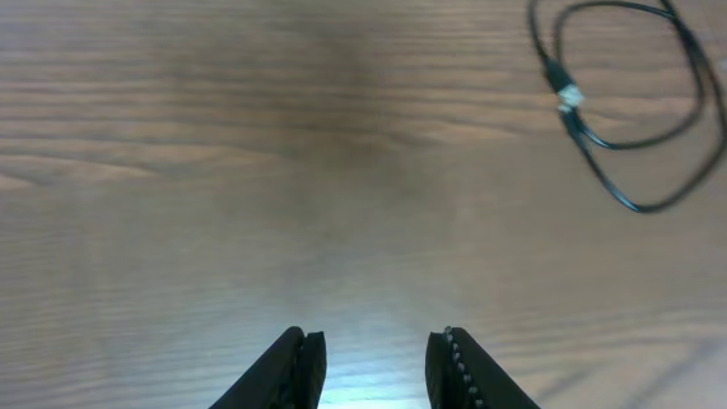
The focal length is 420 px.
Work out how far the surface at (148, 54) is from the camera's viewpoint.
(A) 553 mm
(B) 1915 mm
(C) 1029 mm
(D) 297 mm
D
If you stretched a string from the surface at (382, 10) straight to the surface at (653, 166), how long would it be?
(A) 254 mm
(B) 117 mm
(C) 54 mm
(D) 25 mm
A
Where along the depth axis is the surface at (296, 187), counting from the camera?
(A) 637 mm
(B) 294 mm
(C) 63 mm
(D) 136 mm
B
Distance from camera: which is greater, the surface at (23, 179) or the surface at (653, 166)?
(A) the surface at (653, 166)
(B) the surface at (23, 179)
A
